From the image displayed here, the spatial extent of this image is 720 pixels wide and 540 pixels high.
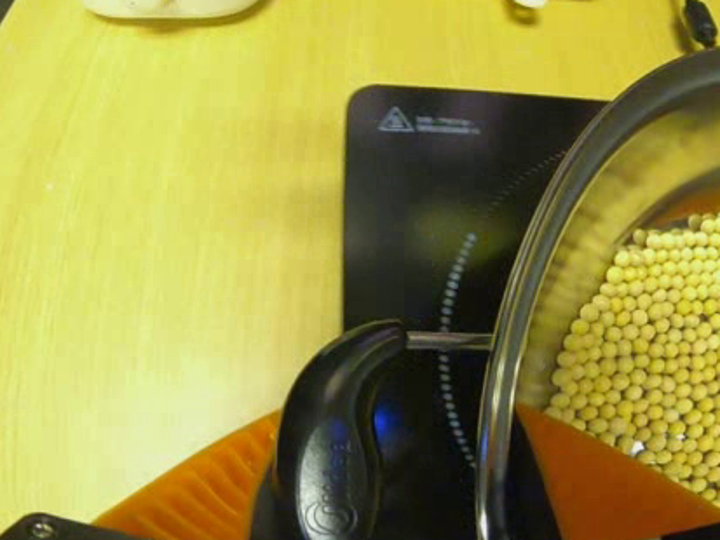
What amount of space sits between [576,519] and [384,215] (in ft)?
0.46

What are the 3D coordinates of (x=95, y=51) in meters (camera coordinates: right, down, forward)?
(-0.143, -0.122, 0.247)

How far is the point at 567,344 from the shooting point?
189 millimetres

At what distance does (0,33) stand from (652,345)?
1.214ft

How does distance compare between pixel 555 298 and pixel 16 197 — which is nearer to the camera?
pixel 555 298

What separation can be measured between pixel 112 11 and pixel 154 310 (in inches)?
6.98

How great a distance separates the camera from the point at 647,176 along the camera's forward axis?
0.17 meters

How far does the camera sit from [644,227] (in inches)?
7.67

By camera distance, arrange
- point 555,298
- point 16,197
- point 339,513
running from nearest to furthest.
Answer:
point 339,513 → point 555,298 → point 16,197

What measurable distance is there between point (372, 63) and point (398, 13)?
0.05m

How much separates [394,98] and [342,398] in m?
0.15

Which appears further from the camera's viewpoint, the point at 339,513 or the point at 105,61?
the point at 105,61

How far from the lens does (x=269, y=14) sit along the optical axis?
0.876 ft

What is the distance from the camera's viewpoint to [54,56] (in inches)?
9.56

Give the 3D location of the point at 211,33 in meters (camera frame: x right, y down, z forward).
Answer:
(-0.080, -0.136, 0.258)

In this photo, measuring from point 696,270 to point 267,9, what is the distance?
259 millimetres

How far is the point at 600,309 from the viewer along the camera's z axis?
7.56 inches

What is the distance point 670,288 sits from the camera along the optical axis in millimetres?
192

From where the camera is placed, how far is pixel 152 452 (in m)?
0.20

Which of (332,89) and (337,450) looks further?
(332,89)

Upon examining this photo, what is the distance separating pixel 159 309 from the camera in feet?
0.70

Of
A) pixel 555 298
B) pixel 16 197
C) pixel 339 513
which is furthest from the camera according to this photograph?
pixel 16 197

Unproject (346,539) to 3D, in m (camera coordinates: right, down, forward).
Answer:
(-0.004, 0.066, 0.106)
